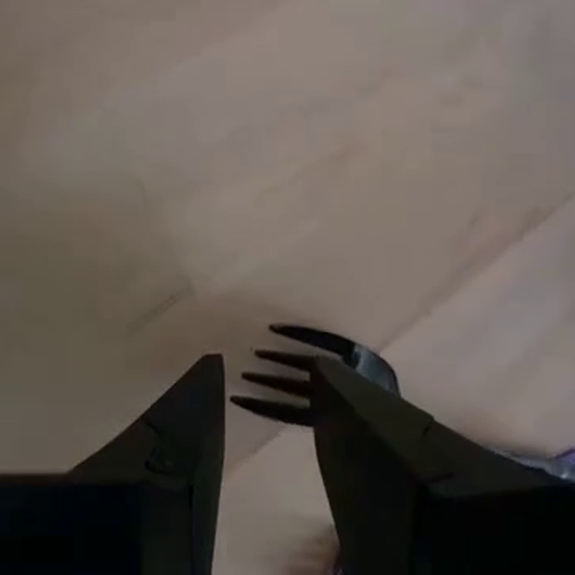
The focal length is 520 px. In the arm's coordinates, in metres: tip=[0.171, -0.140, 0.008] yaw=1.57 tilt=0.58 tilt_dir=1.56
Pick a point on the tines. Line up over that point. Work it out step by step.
Tines: pixel (285, 380)
Where the gripper would land: (231, 350)
Error right in the picture ≈ 0.015 m
Error up in the picture ≈ -0.012 m
Picture right, in the arm's axes = (cos(yaw), sin(yaw)) = (cos(1.57), sin(1.57)) = (0.001, 1.000)
Picture up, in the arm's axes = (-sin(yaw), cos(yaw)) = (-1.000, 0.001)
Move = error right · picture right + error up · picture up = 0.015 · (0.001, 1.000) + (-0.012) · (-1.000, 0.001) = (0.012, 0.015) m
New position = tip + move = (0.171, -0.140) + (0.012, 0.015) = (0.183, -0.125) m
Length of the move = √(0.012² + 0.015²) = 0.019 m
Lined up before moving (within 0.02 m)? 0.019 < 0.02, so yes
